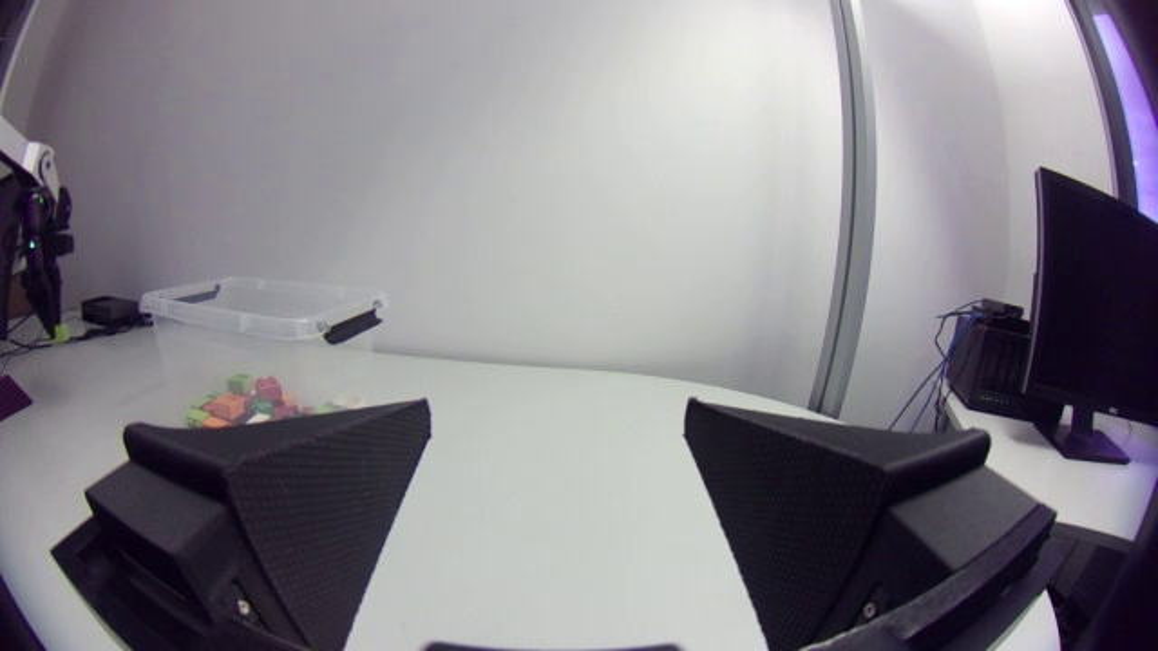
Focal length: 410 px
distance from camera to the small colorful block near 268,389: 29.8 centimetres
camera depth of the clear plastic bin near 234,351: 29.0 centimetres
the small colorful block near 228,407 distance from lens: 30.8 centimetres
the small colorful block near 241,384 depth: 30.0 centimetres
